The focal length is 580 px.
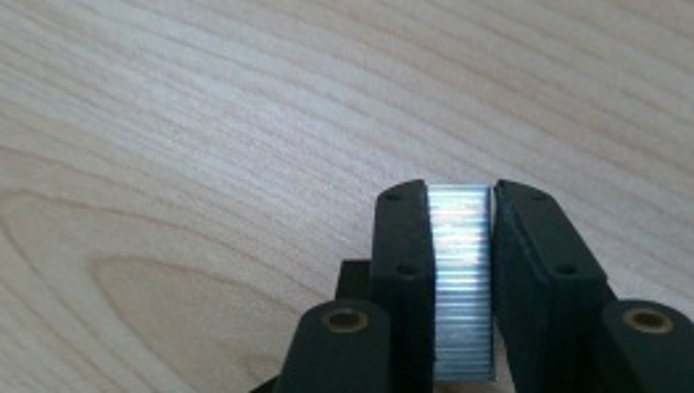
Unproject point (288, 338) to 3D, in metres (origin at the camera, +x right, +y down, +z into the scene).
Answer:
(-0.011, 0.028, 0.115)

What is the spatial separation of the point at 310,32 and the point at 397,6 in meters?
0.02

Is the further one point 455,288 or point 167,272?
point 167,272

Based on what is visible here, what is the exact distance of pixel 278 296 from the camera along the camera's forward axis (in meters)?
0.12

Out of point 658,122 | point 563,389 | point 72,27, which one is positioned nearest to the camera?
point 563,389

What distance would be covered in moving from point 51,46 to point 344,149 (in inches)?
2.94

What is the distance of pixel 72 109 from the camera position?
0.446 ft

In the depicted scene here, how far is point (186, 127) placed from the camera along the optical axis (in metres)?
0.13

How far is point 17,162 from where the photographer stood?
13.4 centimetres

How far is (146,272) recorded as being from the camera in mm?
123

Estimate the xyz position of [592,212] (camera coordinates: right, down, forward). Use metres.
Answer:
(0.051, 0.003, 0.113)

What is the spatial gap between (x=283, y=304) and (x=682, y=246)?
8.1 centimetres

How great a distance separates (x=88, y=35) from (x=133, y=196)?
43 mm

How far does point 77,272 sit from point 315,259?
0.05 meters

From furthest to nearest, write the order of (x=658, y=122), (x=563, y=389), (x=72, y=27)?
(x=72, y=27) > (x=658, y=122) > (x=563, y=389)

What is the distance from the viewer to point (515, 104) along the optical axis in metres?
0.12

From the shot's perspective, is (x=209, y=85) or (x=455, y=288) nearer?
(x=455, y=288)

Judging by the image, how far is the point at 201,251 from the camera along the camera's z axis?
0.12 metres

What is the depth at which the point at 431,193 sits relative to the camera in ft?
0.32

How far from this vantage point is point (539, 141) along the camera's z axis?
0.12 metres

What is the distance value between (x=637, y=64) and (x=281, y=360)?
0.10 metres

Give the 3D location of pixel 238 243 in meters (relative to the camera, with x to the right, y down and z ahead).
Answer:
(-0.022, 0.010, 0.122)
